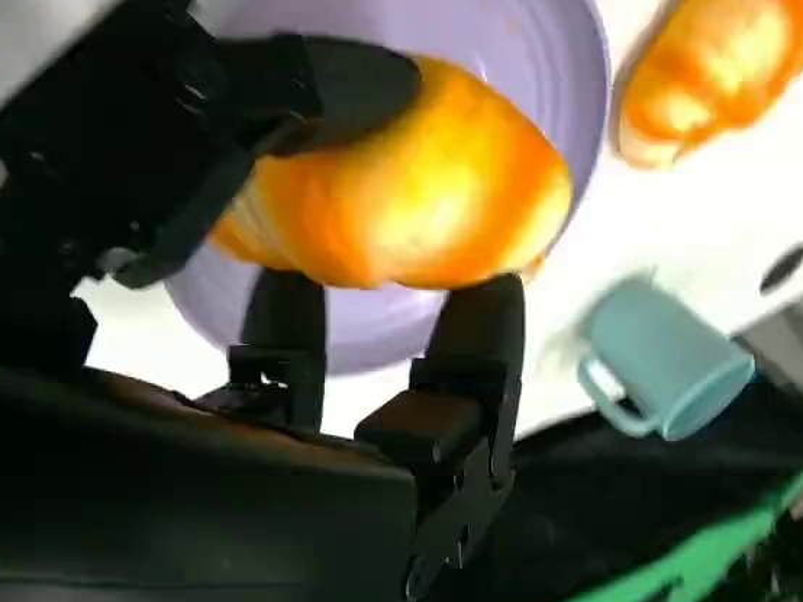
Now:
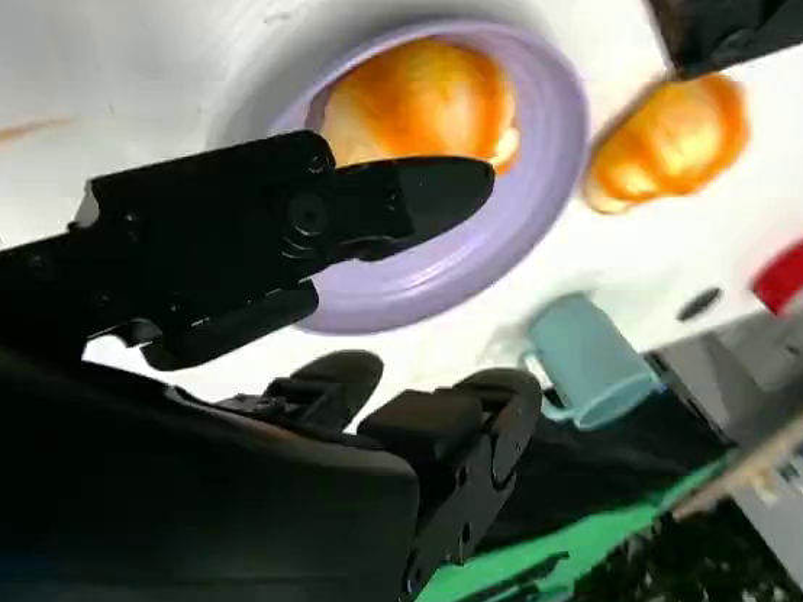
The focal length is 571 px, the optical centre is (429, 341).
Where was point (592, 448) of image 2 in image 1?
[686, 458]
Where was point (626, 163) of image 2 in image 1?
[665, 92]
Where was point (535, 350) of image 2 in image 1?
[597, 353]
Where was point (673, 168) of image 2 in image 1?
[729, 86]
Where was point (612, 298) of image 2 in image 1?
[679, 277]
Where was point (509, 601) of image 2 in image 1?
out of view
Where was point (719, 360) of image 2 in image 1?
out of view
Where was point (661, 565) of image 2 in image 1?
[787, 567]
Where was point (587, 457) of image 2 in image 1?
[683, 466]
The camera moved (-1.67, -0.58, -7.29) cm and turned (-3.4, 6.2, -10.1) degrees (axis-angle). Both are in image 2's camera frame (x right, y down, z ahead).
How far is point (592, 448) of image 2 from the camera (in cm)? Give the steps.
Match in image 1: (686, 458)
Lens distortion: small
Corrected for the turn = (686, 458) rotated by (3.4, -6.2, 10.1) degrees = (593, 455)
Shift in y = 455 - 448 = 7 px, too small to triangulate
Depth by eye: about 92.5 cm
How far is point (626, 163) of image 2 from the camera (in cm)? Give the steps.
Match in image 1: (665, 92)
Lens distortion: small
Corrected for the turn = (665, 92) rotated by (3.4, -6.2, 10.1) degrees = (642, 102)
Shift in y = 102 - 163 = -61 px
Pixels from centre = 102 - 341 = -239 px
Depth = (focal length * move down - pixels from centre * move ahead) / shift = (571 * (-0.58) - (-239) * (-7.29)) / (-61) = (-331.18 - 1742.31) / (-61) = -2073.49 / (-61) = 34.0 cm
